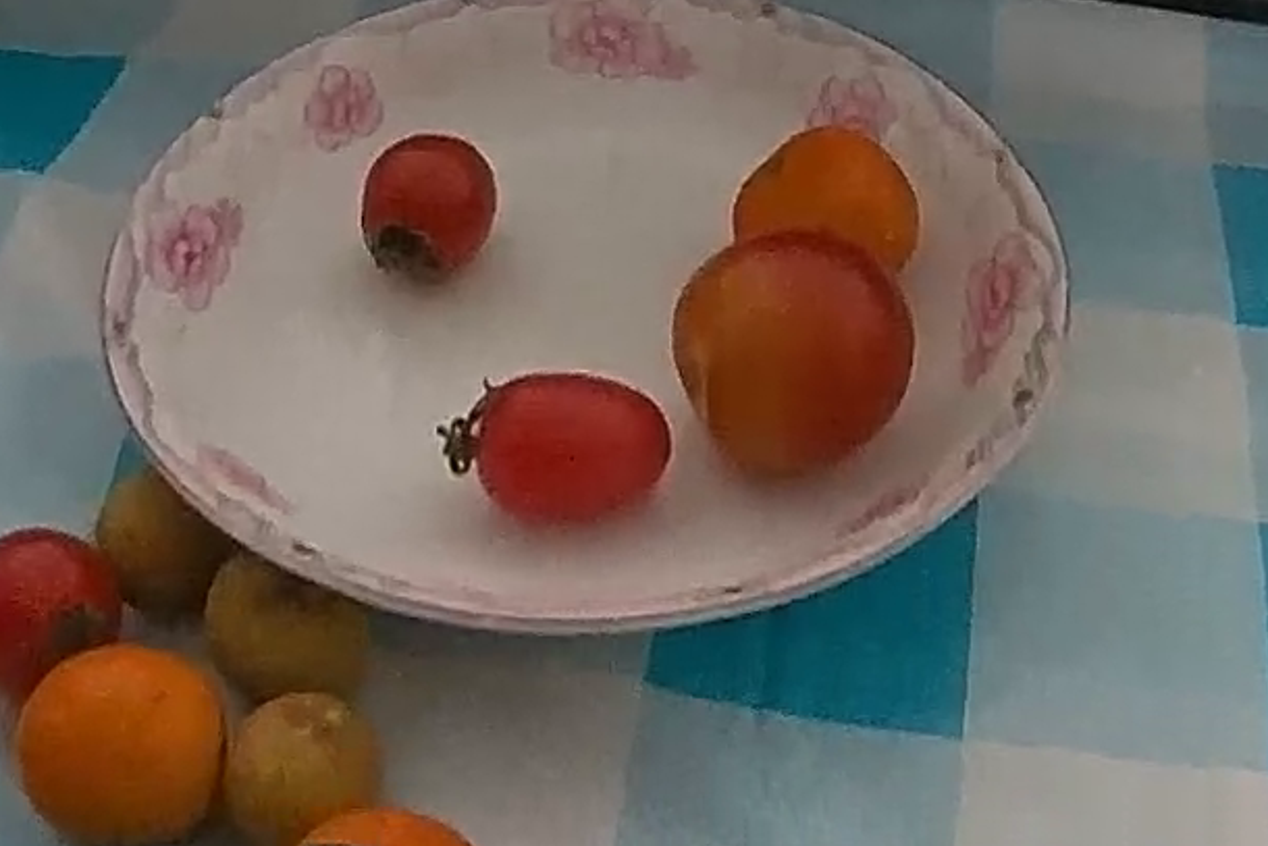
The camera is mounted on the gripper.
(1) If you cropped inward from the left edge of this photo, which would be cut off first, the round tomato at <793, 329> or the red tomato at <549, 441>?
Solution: The red tomato.
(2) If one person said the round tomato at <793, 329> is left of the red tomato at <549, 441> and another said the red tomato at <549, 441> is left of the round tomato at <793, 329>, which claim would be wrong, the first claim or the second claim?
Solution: The first claim.
